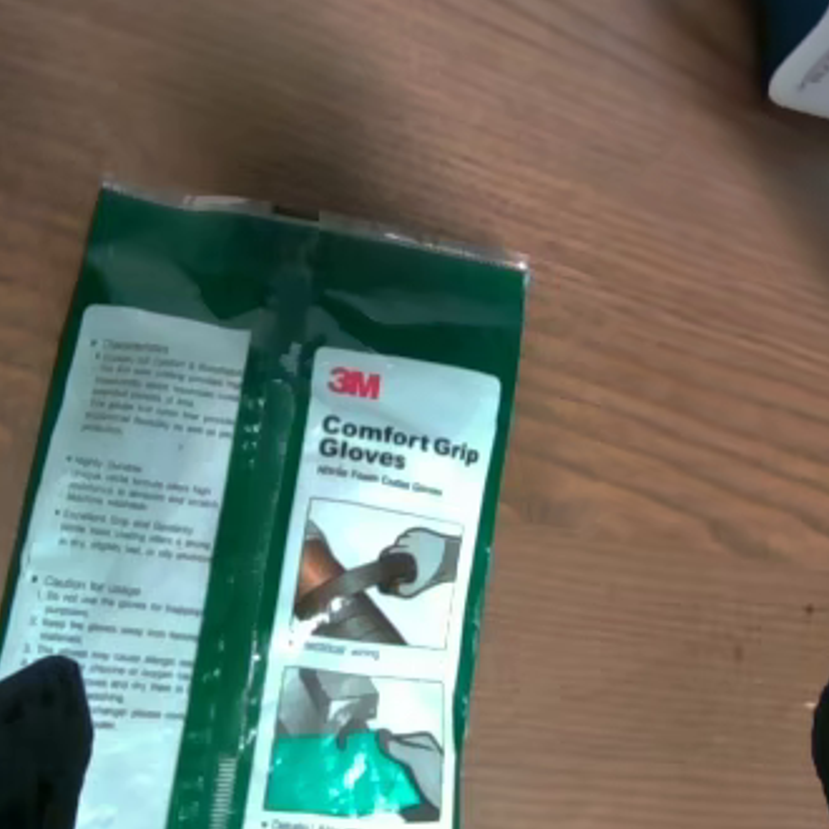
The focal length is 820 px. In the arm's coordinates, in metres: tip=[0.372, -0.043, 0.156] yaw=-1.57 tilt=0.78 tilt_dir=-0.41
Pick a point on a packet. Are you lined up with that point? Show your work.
Packet: at (252, 563)
Going straight down, the gripper lands at: (249, 653)
Error right in the picture ≈ -0.001 m
Error up in the picture ≈ 0.024 m
Picture right, in the arm's axes = (cos(yaw), sin(yaw)) = (cos(-1.57), sin(-1.57)) = (0.001, -1.000)
Picture up, in the arm's axes = (-sin(yaw), cos(yaw)) = (1.000, 0.001)
Move = error right × picture right + error up × picture up = -0.001 × (0.001, -1.000) + 0.024 × (1.000, 0.001) = (0.024, 0.001) m
Goal = tip + move = (0.372, -0.043) + (0.024, 0.001) = (0.396, -0.042) m
Distance to move = √(0.024² + 0.001²) = 0.024 m
Lined up (within 0.02 m)? 0.024 ≥ 0.02, so no
